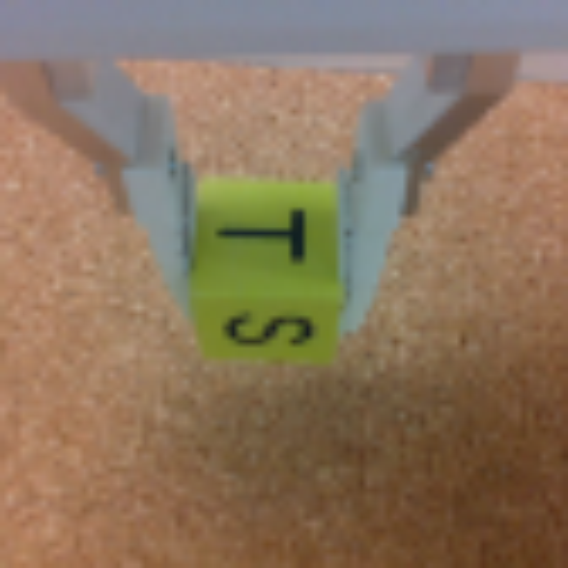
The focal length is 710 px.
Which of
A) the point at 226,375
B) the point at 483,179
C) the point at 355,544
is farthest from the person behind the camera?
the point at 483,179

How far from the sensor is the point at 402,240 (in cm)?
28.1

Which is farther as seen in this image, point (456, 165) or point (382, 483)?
point (456, 165)

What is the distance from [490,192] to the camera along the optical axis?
29.4 cm

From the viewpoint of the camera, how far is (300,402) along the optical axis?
243 mm

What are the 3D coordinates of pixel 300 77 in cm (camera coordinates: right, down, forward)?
(0.5, -9.8, 33.5)

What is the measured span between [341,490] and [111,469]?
0.244 feet

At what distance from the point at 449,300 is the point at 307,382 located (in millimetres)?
62

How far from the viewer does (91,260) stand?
27.9cm

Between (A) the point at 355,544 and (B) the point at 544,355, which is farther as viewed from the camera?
(B) the point at 544,355

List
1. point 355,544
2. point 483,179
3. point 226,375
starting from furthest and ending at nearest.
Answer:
point 483,179, point 226,375, point 355,544

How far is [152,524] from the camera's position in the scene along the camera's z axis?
22.3cm

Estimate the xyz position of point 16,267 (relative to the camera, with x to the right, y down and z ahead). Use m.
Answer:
(-0.106, -0.007, 0.277)

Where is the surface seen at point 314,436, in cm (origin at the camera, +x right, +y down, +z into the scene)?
(0.8, 5.0, 23.6)

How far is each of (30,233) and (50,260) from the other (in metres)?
0.02

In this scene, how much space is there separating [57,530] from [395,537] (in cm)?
10.4

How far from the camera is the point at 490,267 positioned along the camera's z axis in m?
0.27

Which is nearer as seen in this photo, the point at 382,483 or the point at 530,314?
the point at 382,483

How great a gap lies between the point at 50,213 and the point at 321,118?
124 mm

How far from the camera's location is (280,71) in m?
0.34

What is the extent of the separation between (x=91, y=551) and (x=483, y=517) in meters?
0.12

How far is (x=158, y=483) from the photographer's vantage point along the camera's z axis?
22.9 centimetres

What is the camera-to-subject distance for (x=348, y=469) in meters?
0.23
